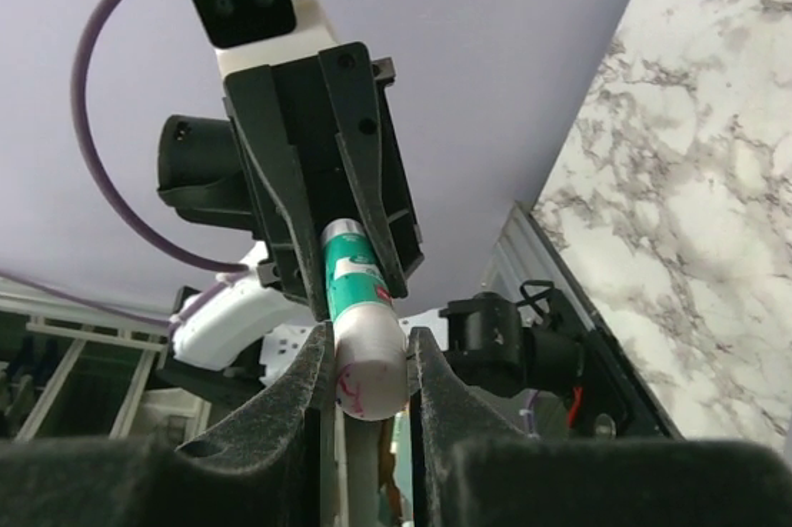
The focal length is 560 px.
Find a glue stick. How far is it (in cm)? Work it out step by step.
Pixel: (369, 337)
Endpoints: (333, 321), (396, 316)
Apparent span = √((396 − 333)² + (321 − 316)²) = 63 px
Real span ≈ 1.7 cm
Distance from the camera = focal length × real span / apparent span = 560 × 1.7 / 63 = 15.1 cm
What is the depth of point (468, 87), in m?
0.716
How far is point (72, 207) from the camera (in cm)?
73.3
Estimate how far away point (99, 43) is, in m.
0.631
